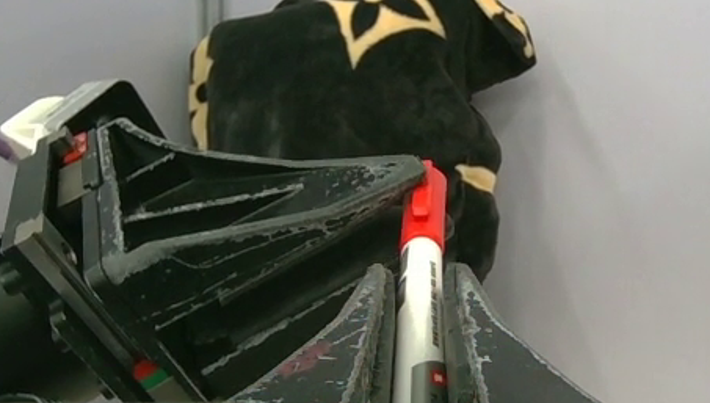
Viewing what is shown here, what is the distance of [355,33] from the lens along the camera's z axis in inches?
26.57

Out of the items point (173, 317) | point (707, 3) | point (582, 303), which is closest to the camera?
point (173, 317)

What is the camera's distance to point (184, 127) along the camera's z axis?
0.928 metres

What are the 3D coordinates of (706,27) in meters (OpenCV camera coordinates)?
(0.356, -0.177, 0.643)

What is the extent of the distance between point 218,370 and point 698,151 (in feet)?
2.068

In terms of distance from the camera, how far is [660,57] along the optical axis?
673 mm

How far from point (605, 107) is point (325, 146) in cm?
31.1

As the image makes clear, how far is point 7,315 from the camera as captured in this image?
193 millimetres

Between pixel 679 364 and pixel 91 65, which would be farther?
pixel 91 65

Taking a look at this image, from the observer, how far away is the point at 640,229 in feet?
2.350

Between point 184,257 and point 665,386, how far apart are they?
0.709 metres

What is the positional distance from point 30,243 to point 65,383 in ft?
0.168

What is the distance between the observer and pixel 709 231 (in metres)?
0.677

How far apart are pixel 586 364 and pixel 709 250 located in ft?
0.649

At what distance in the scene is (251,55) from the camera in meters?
0.731

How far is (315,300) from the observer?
0.193 meters

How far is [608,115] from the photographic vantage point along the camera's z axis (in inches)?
28.06

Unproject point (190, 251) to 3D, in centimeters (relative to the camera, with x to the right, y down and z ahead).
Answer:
(-3.9, 1.2, 16.9)

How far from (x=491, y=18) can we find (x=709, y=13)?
0.221 meters

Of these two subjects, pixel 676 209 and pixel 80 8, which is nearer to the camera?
pixel 676 209

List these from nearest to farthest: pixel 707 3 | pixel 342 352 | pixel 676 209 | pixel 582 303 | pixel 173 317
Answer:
pixel 342 352, pixel 173 317, pixel 707 3, pixel 676 209, pixel 582 303

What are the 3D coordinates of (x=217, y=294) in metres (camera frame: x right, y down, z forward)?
(-0.034, 0.023, 0.177)

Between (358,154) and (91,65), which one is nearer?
(358,154)
